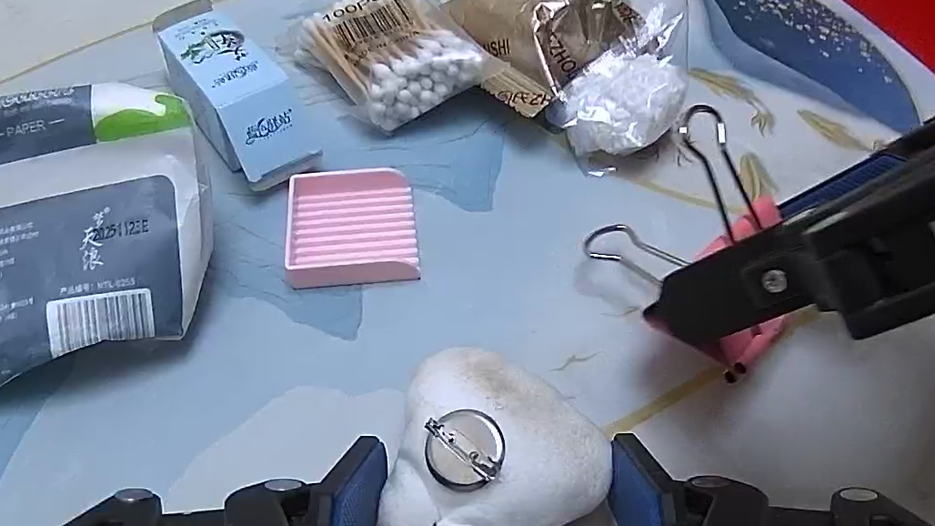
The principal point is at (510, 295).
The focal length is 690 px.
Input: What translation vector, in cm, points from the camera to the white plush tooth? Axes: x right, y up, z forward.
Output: (0.0, -3.8, 13.8)
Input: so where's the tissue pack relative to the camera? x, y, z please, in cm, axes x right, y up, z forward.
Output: (-13.5, 1.5, 16.9)
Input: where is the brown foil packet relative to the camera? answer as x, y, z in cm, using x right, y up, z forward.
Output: (2.0, 9.8, 24.8)
